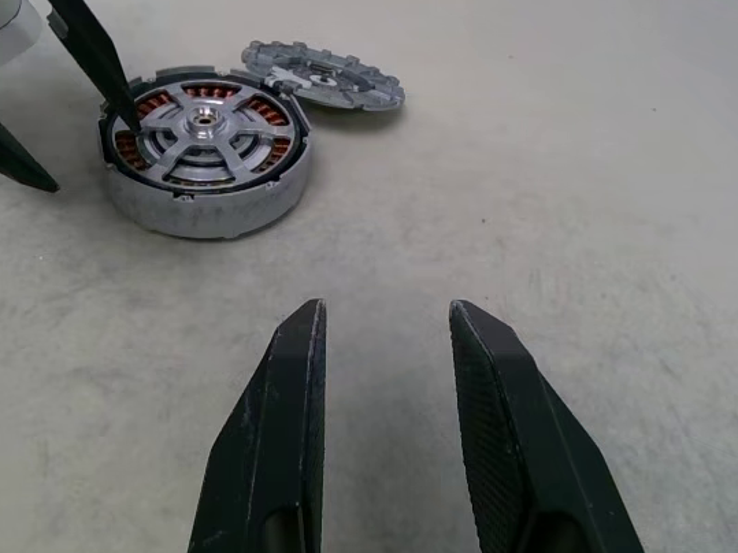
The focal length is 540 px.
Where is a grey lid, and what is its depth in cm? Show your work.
Position in the image: (333, 81)
Endpoints: (243, 55), (405, 98)
Span in the image = √((405 − 243)² + (98 − 55)²) = 168 px
Real span ≈ 8.7 cm
Distance from the camera = focal length × real span / span in the image = 540 × 8.7 / 168 = 28.0 cm
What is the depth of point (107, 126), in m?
0.221
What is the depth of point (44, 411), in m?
0.168
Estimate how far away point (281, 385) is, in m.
0.075
